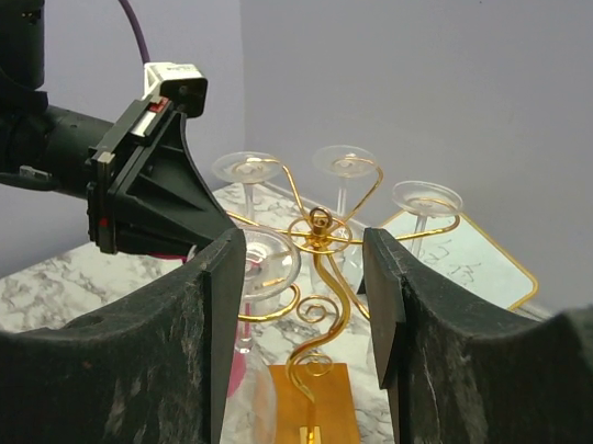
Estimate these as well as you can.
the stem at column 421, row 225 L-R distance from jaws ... right 98 mm
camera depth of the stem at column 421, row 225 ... 395 mm
